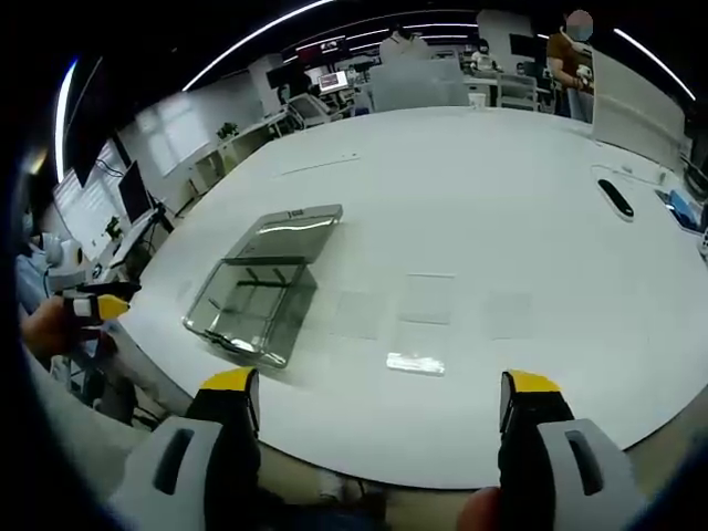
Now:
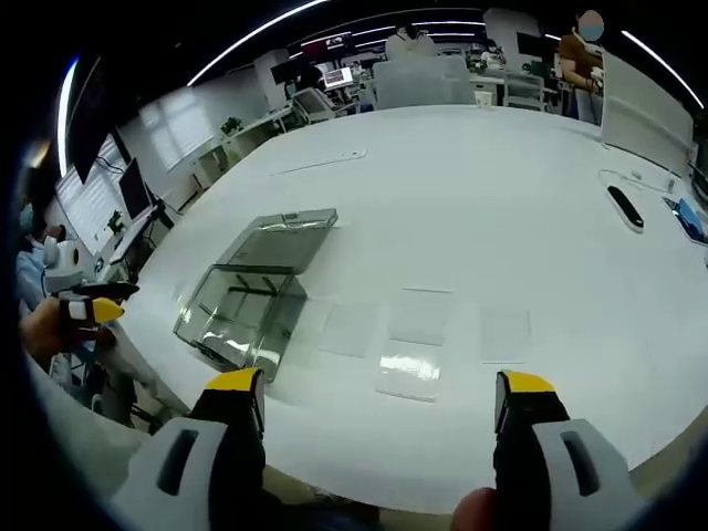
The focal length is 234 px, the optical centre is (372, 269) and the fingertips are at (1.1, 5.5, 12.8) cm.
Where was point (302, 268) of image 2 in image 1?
[313, 257]
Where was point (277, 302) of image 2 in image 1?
[287, 293]
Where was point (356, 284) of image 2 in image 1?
[364, 273]
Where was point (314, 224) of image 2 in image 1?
[321, 219]
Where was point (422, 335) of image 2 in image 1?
[429, 316]
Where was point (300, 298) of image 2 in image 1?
[310, 287]
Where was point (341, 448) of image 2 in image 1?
[355, 428]
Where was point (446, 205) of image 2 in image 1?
[445, 200]
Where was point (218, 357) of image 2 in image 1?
[230, 347]
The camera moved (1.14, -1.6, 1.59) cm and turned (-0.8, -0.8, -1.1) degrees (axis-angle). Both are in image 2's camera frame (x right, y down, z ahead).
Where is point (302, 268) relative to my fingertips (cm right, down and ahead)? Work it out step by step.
Same point in image 1: (313, 257)
Lens distortion: small
With the camera's turn undone = (313, 257) rotated by (0.8, 0.8, 1.1) degrees = (317, 253)
Parallax in x = 317 − 302 = 15 px
Pixels from centre = 317 − 372 = -55 px
Depth = (focal length × move right − pixels from centre × move ahead) ÷ parallax = (234 × 1.14 − (-55) × 1.59) ÷ 15 = (266.76 − (-87.45)) ÷ 15 = 354.21 ÷ 15 = 23.6 cm
Right of the camera ≈ -7.3 cm
Down from the camera ≈ -0.1 cm
From the fingertips = (right, down, depth) − fingertips = (-7.3, -0.1, 23.6) − (1.1, 5.5, 12.8) = (-8.4, -5.6, 10.8) cm
Would the fingertips close on that exact spot? no
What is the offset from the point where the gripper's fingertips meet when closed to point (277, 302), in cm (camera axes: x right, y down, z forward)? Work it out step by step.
Same point in image 1: (287, 293)
Lens distortion: too large to triangulate
Depth by eye ≈ 20.4 cm
Right of the camera ≈ -8.9 cm
Down from the camera ≈ 3.1 cm
From the fingertips = (right, down, depth) − fingertips = (-8.9, 3.1, 20.4) − (1.1, 5.5, 12.8) = (-10.0, -2.4, 7.6) cm
Would the fingertips close on that exact spot? no
